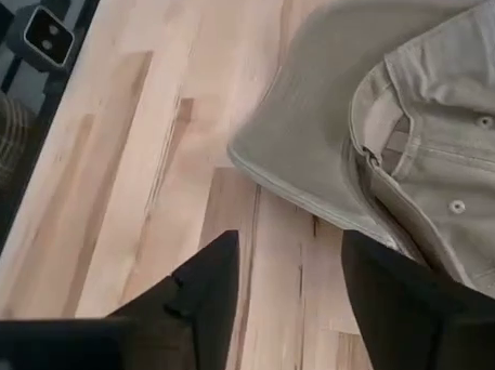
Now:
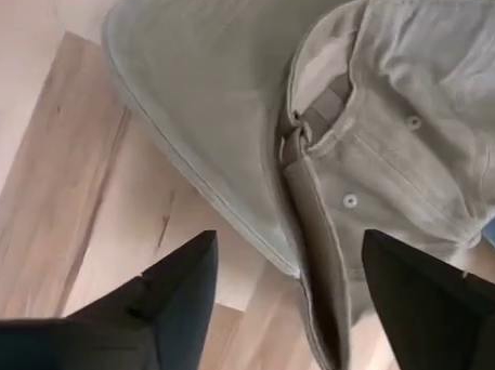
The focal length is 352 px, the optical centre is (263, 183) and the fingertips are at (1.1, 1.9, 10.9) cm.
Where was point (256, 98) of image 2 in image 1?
[333, 151]
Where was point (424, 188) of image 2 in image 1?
out of view
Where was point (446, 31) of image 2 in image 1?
[456, 46]
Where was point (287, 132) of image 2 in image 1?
[363, 163]
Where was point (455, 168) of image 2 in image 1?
out of view
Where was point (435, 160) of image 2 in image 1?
out of view
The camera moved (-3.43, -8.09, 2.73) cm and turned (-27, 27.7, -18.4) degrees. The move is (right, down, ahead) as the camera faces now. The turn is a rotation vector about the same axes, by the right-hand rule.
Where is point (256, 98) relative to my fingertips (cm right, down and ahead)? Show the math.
Match in image 1: (333, 151)
Lens distortion: small
With the camera's turn undone = (333, 151) rotated by (27, -27.7, 18.4) degrees = (195, -41)
Parallax in y = -41 - 98 = -139 px
Pixels from centre = -41 - 183 = -224 px
Depth = (focal length * move down - pixels from centre * move ahead) / parallax = (352 * (-8.09) - (-224) * 2.73) / (-139) = (-2847.68 - (-611.52)) / (-139) = -2236.16 / (-139) = 16.1 cm
Right of the camera = (x - centre x) * depth / focal length = (256 - 263) * 16.1 / 352 = -0.3 cm
Down from the camera = (y - centre y) * depth / focal length = (98 - 183) * 16.1 / 352 = -3.9 cm
From the fingertips = (right, down, depth) - fingertips = (-0.3, -3.9, 16.1) - (1.1, 1.9, 10.9) = (-1.4, -5.8, 5.2) cm
Would the fingertips close on that exact spot? no
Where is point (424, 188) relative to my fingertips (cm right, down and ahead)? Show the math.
Match in image 1: out of view, so can't triangulate
Estimated depth ~ 19.4 cm
Right of the camera = (x - centre x) * depth / focal length = (424 - 263) * 19.4 / 352 = 8.9 cm
Down from the camera = (y - centre y) * depth / focal length = (188 - 183) * 19.4 / 352 = 0.3 cm
From the fingertips = (right, down, depth) - fingertips = (8.9, 0.3, 19.4) - (1.1, 1.9, 10.9) = (7.8, -1.6, 8.5) cm
Would the fingertips close on that exact spot? no
